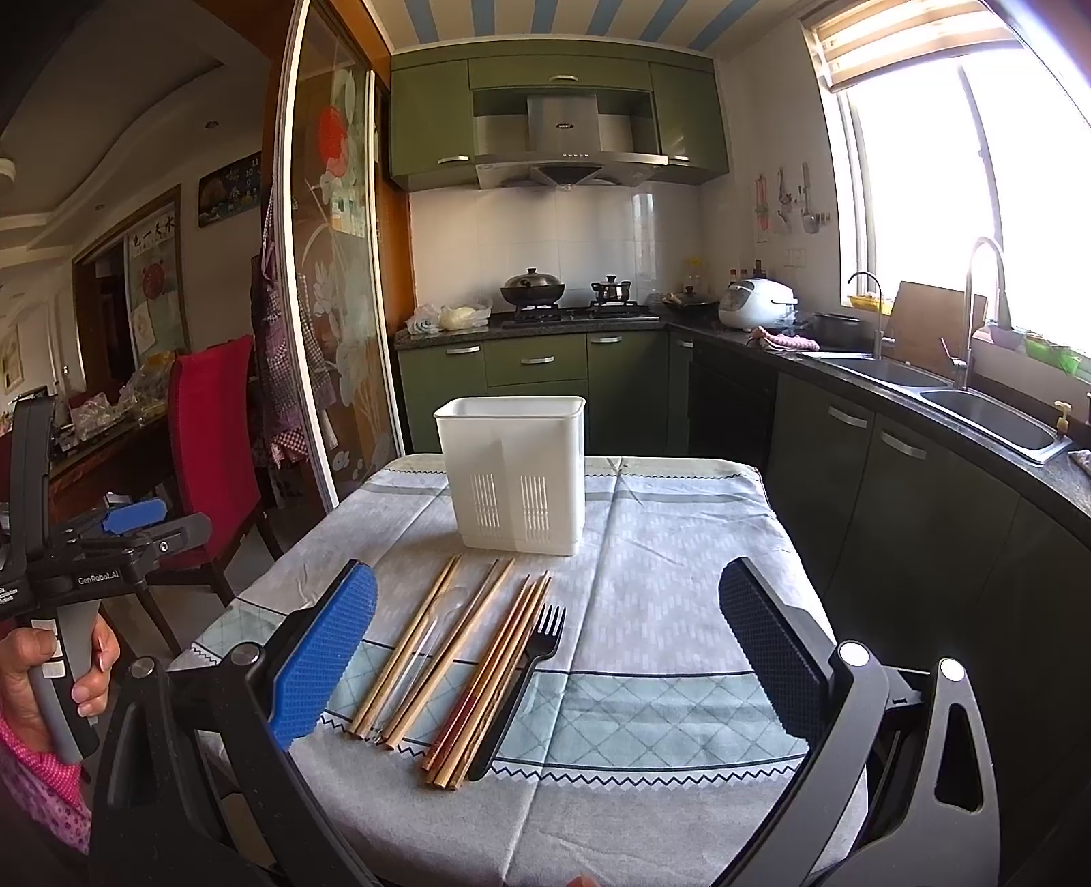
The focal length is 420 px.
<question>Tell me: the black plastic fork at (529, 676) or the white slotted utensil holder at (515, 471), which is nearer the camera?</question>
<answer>the black plastic fork</answer>
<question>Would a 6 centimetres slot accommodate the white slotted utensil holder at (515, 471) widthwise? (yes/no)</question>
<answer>no</answer>
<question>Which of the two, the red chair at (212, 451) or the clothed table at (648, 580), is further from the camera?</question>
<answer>the red chair</answer>
